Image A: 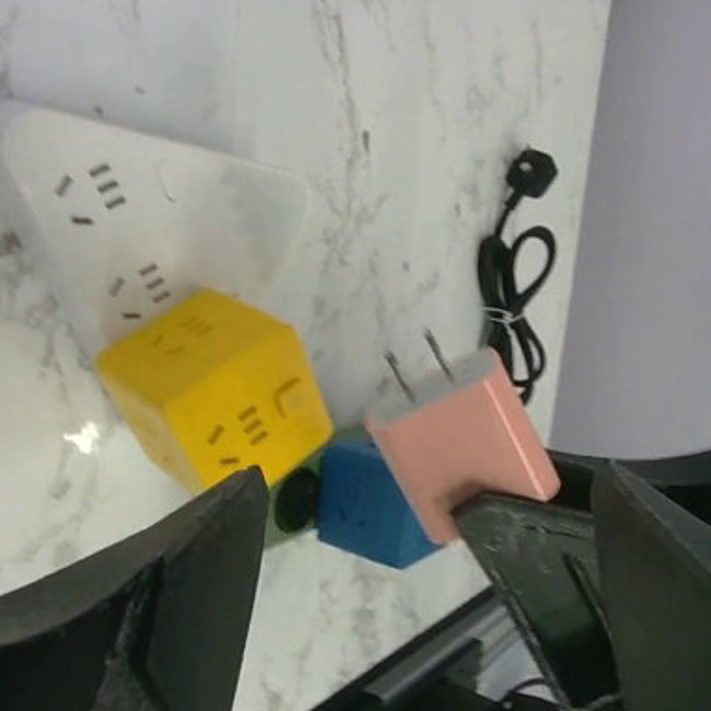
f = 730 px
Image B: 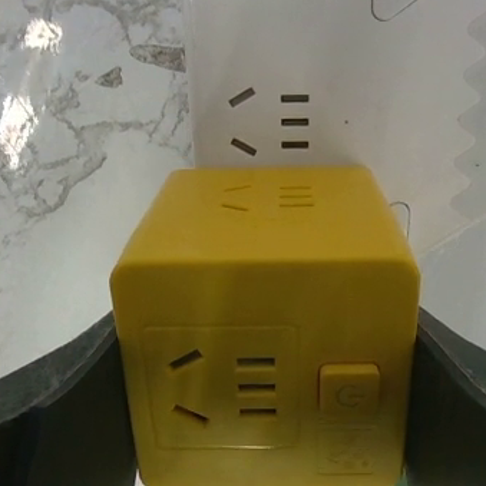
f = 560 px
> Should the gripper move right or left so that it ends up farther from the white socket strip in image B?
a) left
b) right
a
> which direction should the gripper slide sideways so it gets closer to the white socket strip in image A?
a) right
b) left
b
